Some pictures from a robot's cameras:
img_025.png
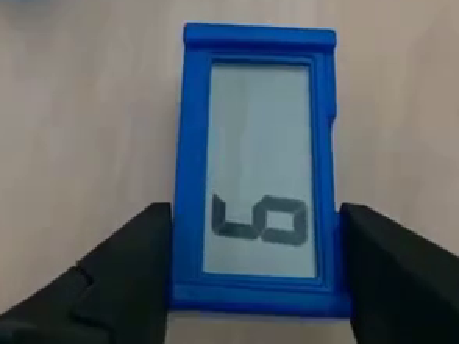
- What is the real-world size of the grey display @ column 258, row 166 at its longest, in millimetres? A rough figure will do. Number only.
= 44
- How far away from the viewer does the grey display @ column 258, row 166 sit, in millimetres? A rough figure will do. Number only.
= 102
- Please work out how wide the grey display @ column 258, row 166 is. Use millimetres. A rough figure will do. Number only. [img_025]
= 21
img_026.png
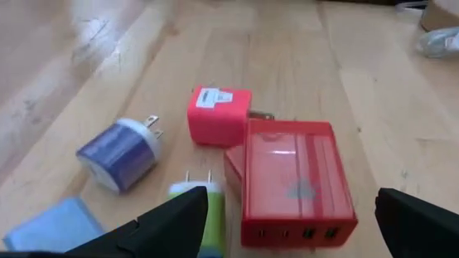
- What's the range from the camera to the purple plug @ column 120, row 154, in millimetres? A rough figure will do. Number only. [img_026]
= 151
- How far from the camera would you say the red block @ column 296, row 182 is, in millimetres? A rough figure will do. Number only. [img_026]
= 114
